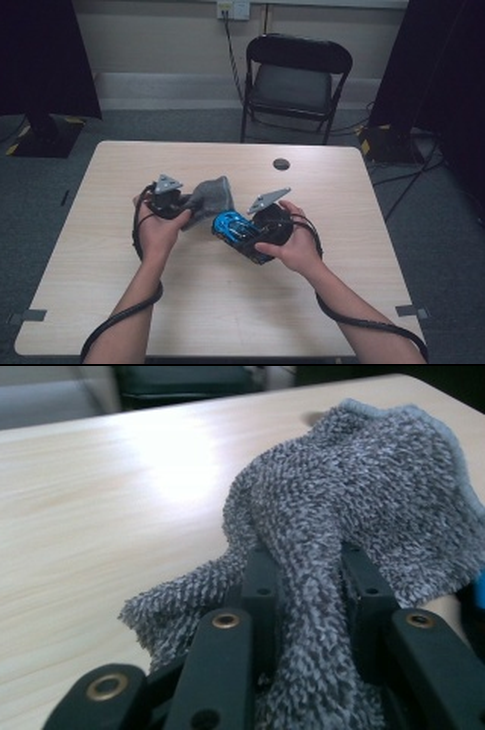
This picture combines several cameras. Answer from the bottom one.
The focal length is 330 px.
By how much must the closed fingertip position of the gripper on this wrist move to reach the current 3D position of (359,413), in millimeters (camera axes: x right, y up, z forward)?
(27, 62, 17)

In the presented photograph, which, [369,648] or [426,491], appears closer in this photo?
[369,648]

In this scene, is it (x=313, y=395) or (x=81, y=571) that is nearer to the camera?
(x=81, y=571)

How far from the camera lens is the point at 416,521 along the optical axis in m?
0.101

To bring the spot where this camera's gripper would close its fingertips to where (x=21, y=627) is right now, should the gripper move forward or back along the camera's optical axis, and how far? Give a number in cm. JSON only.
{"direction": "forward", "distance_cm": 7.5}

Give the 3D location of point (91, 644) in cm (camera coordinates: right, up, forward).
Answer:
(-8.0, -5.2, 18.4)

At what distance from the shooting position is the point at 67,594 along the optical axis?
0.202 meters

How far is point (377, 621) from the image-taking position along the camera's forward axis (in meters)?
0.069

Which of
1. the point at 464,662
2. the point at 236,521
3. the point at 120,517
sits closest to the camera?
the point at 464,662

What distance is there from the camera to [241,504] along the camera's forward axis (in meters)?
0.106

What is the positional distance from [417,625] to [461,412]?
501 millimetres

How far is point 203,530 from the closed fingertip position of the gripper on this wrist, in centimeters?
14.2

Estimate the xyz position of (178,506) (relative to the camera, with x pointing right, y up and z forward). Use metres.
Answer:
(-0.049, 0.032, 0.259)

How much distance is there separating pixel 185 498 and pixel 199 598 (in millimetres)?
183

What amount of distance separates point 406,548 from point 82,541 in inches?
8.07

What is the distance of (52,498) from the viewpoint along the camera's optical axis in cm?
25.4

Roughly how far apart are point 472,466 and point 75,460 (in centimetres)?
39.4

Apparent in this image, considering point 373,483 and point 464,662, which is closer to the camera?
point 464,662

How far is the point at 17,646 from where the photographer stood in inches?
7.12

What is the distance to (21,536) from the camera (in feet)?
0.750

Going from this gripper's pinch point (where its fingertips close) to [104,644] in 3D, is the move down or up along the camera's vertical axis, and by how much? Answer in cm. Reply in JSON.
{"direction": "down", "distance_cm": 4.4}

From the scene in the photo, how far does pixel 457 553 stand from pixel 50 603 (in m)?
0.205

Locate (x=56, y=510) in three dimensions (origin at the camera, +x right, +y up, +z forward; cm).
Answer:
(-13.1, 2.6, 24.6)

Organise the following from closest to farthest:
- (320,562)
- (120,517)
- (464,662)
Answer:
1. (464,662)
2. (320,562)
3. (120,517)

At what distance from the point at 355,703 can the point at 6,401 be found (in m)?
1.721

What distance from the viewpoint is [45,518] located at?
0.241m

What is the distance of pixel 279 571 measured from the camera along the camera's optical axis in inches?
3.37
